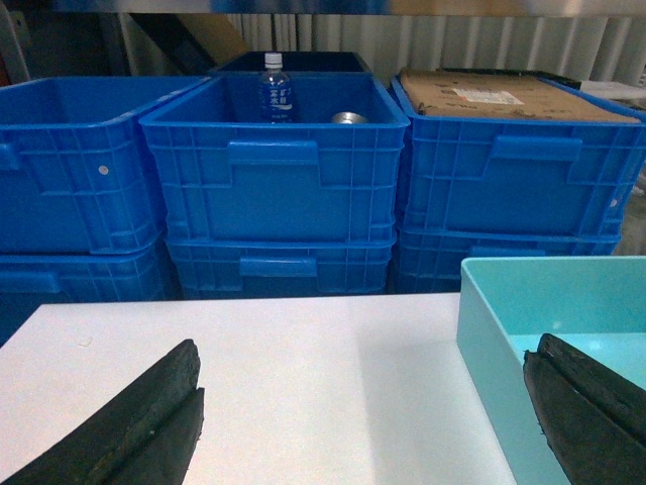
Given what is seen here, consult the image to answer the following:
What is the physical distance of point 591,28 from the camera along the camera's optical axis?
1.86 meters

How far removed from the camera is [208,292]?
0.58 m

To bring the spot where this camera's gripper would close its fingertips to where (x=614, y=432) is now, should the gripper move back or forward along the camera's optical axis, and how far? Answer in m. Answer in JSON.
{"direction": "back", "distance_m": 0.023}

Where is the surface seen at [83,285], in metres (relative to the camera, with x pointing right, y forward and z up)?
(-0.325, 0.530, -0.042)

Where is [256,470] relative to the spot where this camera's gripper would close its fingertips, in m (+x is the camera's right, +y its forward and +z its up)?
(-0.069, 0.226, -0.151)

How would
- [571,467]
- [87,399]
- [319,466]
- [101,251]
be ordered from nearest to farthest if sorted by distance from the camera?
[571,467] < [319,466] < [87,399] < [101,251]

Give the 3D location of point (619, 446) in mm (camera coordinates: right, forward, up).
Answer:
(53, 76, -36)

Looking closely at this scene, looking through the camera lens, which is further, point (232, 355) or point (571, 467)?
point (232, 355)

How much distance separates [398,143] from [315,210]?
0.13 m

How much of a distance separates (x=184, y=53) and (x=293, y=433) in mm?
1193

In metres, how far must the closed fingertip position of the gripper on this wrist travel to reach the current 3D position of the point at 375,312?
0.40

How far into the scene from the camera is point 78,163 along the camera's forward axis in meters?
0.45

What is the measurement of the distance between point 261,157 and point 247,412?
0.889ft

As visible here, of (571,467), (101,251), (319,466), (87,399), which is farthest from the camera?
(101,251)

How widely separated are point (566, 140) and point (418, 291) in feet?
0.92

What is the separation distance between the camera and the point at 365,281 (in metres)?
0.57

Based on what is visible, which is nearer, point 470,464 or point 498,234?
point 470,464

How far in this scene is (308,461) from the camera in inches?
13.11

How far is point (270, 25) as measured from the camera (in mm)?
1724

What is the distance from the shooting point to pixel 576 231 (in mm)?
566

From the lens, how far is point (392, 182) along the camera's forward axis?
506 millimetres

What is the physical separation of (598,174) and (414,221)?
0.24m

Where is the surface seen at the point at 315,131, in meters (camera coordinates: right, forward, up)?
(-0.020, 0.461, 0.138)

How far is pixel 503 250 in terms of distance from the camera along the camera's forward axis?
0.57 m

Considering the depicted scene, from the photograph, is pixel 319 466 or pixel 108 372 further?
pixel 108 372

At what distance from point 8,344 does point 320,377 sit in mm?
351

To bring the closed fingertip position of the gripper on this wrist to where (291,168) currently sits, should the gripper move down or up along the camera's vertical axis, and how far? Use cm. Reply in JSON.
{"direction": "up", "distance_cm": 12.4}
